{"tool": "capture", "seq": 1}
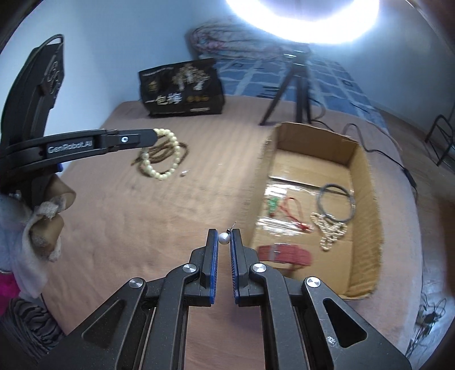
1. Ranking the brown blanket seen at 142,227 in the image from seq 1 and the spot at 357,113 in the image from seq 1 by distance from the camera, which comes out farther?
the spot at 357,113 in the image from seq 1
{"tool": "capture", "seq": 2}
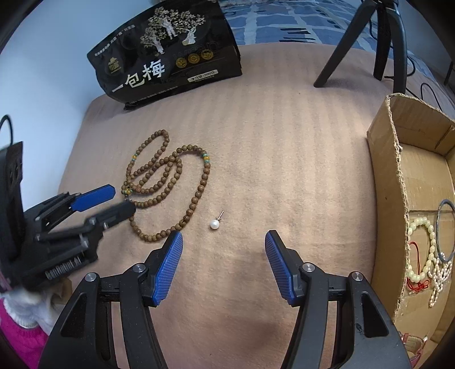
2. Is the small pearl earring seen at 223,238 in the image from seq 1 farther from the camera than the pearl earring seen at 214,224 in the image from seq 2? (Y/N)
N
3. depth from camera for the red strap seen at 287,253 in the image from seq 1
155 millimeters
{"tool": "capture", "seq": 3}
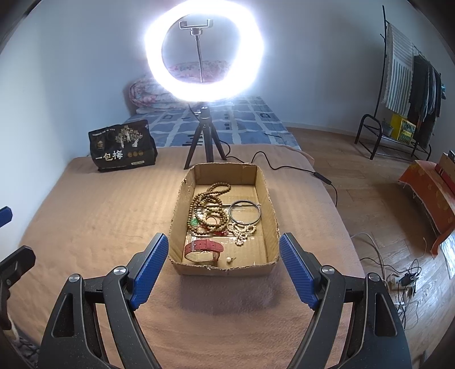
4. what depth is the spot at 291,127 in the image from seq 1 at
279 millimeters
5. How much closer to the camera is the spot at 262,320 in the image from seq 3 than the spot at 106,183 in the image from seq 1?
128 millimeters
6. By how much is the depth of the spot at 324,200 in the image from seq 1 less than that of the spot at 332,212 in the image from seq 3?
136 millimeters
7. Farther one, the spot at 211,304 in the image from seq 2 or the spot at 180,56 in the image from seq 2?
the spot at 180,56 in the image from seq 2
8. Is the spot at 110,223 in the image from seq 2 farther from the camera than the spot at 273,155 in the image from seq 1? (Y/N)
N
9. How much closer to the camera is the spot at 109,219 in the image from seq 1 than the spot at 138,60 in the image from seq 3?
726 millimeters
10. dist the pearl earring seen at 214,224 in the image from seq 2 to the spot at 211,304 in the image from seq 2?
75 millimeters
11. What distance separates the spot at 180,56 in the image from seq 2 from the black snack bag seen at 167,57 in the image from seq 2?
19 millimeters
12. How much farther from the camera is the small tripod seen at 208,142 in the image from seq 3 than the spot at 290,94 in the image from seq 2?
247 millimeters
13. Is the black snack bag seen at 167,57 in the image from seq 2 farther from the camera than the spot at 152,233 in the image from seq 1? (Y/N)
N
